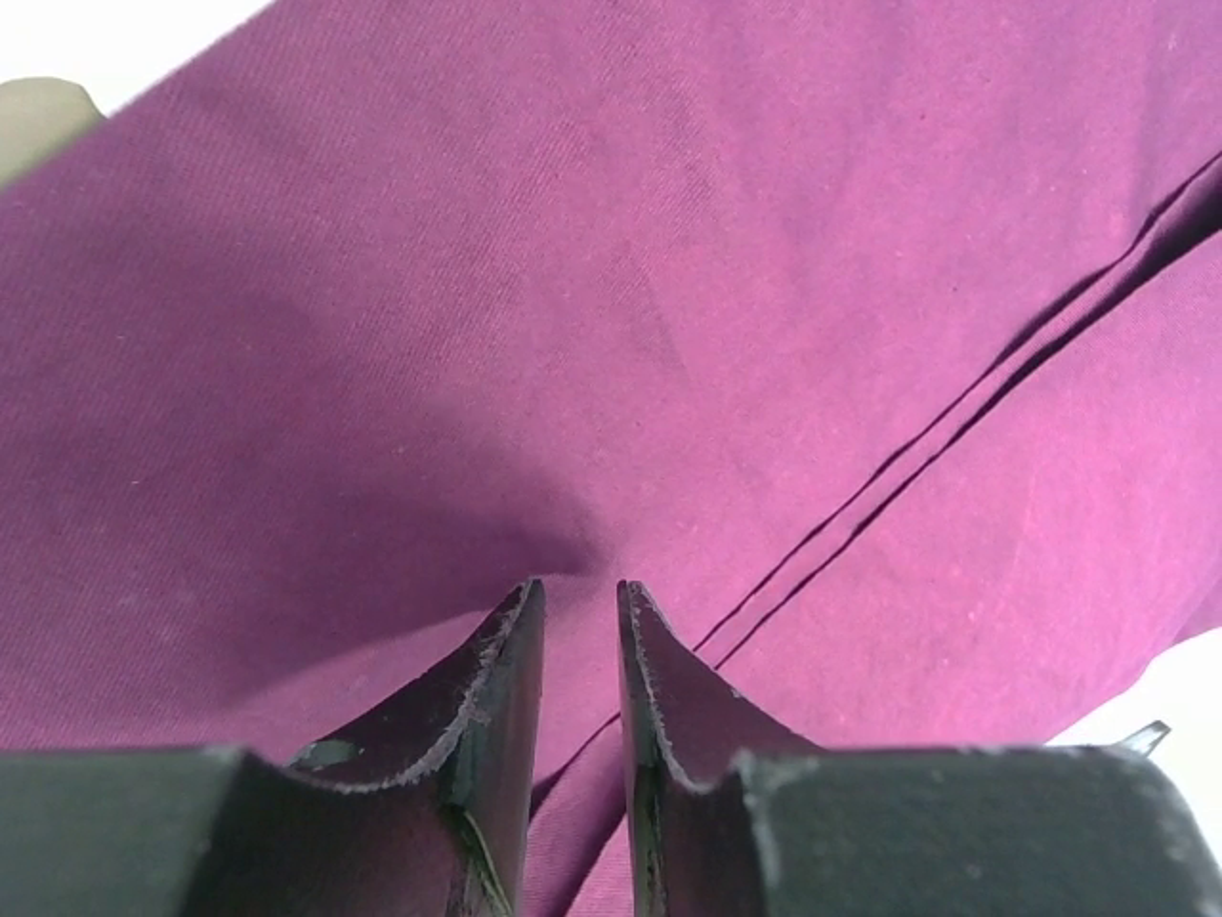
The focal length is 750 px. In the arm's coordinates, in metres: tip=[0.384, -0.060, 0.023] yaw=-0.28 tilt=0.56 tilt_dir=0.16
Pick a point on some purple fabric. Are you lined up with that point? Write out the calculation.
Purple fabric: pixel (430, 304)
Spot straight below the gripper: (561, 559)
Error right in the picture ≈ -0.020 m
Error up in the picture ≈ 0.061 m
Picture right, in the arm's axes = (cos(yaw), sin(yaw)) = (cos(-0.28), sin(-0.28)) = (0.961, -0.276)
Picture up, in the arm's axes = (-sin(yaw), cos(yaw)) = (0.276, 0.961)
Move = error right × picture right + error up × picture up = -0.020 × (0.961, -0.276) + 0.061 × (0.276, 0.961) = (-0.002, 0.064) m
New position = tip + move = (0.384, -0.060) + (-0.002, 0.064) = (0.382, 0.004) m
Length of the move = √((-0.002)² + 0.064²) = 0.064 m
Lined up (within 0.02 m)? 0.064 ≥ 0.02, so no
